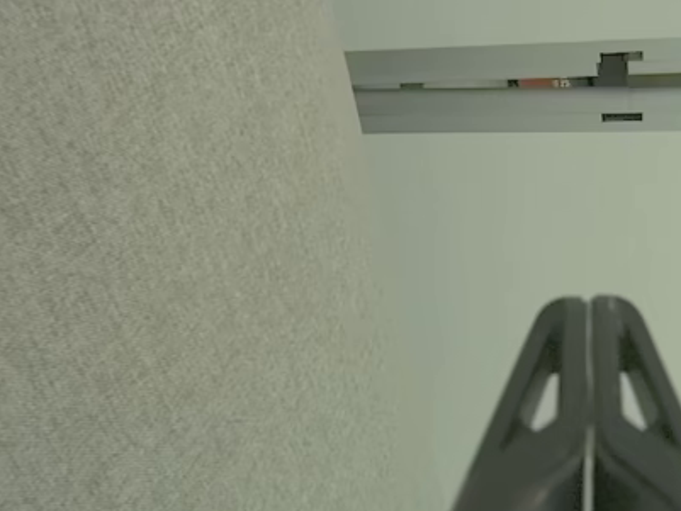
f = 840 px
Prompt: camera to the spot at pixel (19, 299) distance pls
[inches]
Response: 8.1 in

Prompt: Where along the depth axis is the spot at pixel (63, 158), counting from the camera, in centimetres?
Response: 22.0 cm

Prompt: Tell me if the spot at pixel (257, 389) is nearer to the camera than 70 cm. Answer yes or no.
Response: Yes

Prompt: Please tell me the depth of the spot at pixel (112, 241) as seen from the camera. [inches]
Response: 9.3 in

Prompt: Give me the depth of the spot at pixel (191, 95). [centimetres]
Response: 26.7 cm

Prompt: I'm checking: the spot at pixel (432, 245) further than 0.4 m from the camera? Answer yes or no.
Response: Yes

